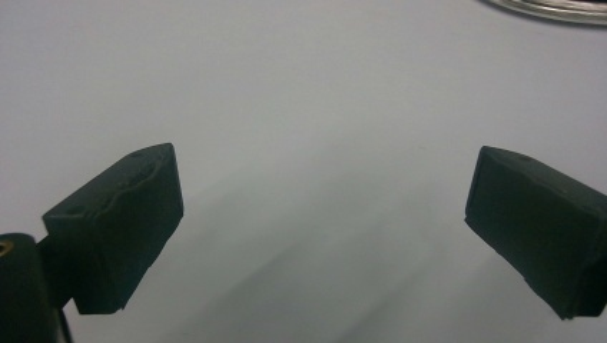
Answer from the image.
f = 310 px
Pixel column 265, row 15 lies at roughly 246 mm from the camera.
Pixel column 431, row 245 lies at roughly 129 mm from the camera.
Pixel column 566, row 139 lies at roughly 160 mm from the camera.
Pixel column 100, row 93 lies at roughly 196 mm from the camera.
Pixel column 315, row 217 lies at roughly 138 mm from the camera.
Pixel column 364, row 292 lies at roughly 119 mm from the camera.
